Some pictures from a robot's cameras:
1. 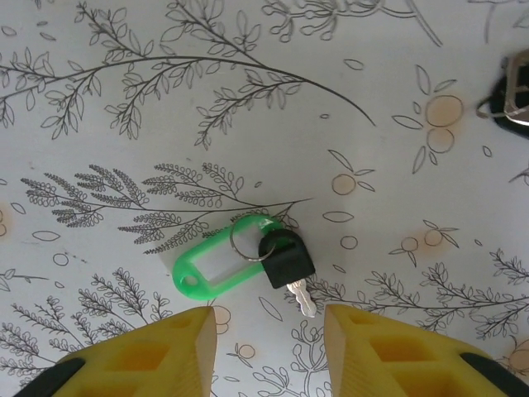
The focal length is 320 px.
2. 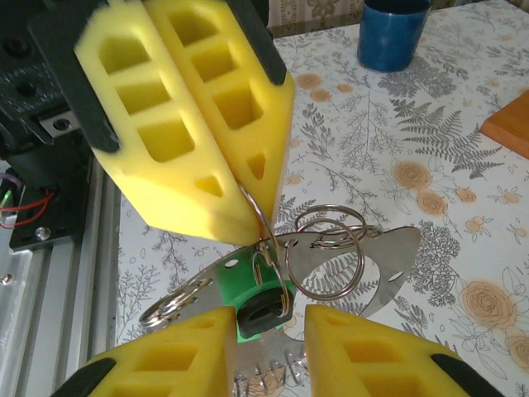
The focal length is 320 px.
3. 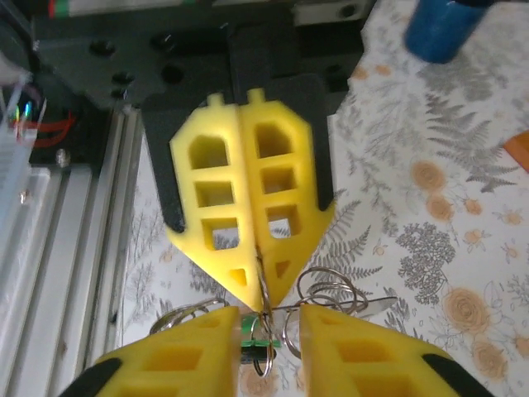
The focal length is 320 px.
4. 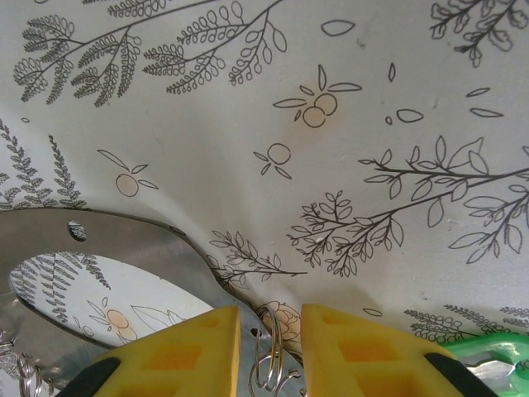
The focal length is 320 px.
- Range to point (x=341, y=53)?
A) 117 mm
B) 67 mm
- B
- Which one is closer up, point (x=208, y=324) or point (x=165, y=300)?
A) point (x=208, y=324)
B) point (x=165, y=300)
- A
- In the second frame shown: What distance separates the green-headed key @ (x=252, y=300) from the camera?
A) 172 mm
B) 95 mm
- B
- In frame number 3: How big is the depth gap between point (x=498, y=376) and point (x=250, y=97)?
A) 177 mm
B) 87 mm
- A
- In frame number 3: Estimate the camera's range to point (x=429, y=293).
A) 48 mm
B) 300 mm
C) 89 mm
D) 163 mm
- B
